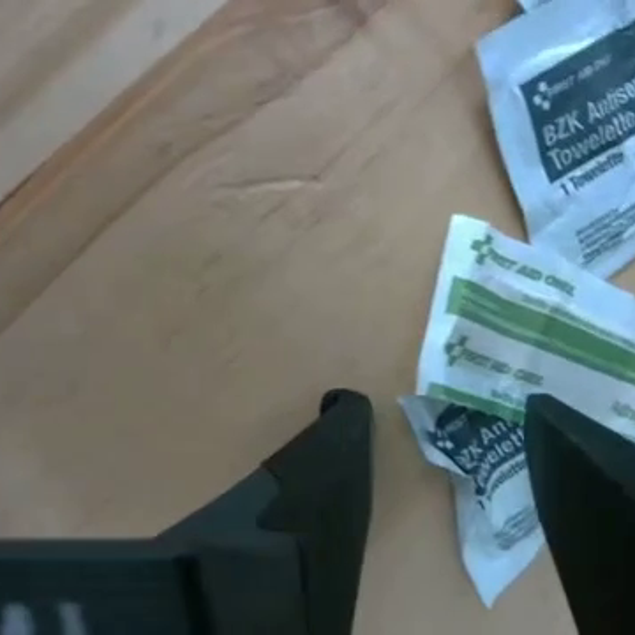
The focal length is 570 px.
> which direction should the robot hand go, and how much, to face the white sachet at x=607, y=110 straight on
2.9 centimetres to the right and 5.6 centimetres up, roughly.
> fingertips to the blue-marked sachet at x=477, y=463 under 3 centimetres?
yes
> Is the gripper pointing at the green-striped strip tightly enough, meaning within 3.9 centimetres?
yes
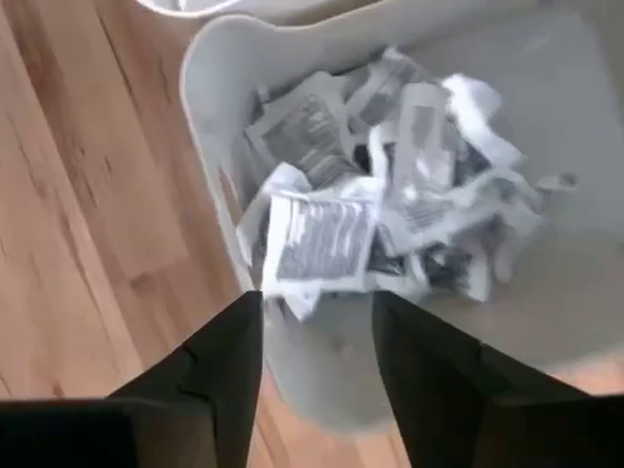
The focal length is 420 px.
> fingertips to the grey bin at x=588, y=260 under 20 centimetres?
yes
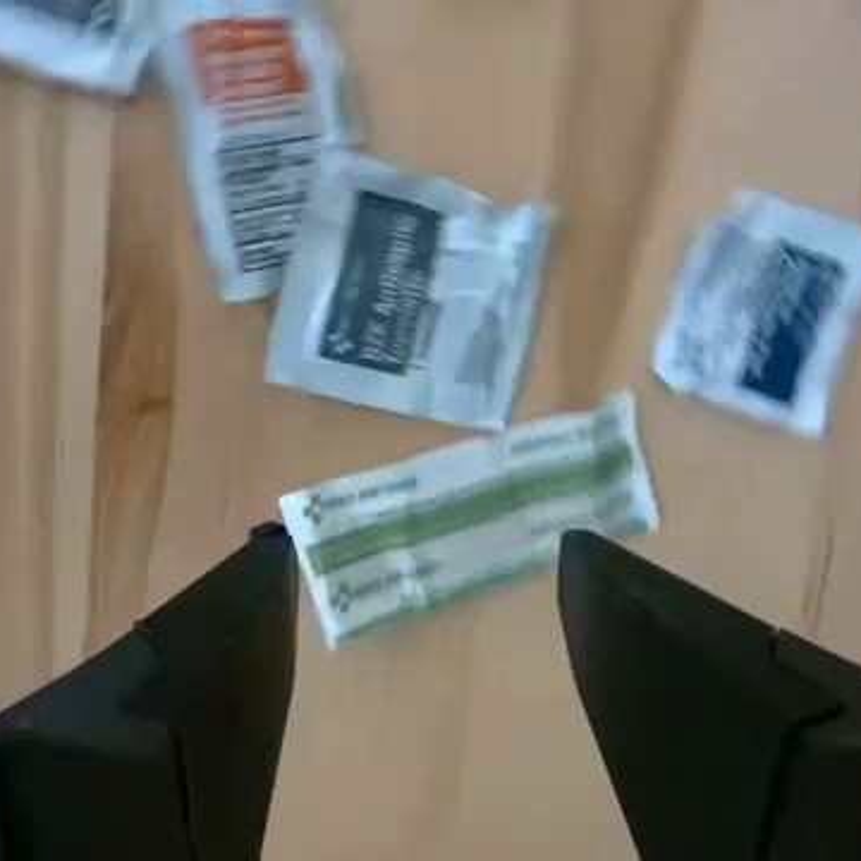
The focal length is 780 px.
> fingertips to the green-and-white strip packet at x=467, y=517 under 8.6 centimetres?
yes
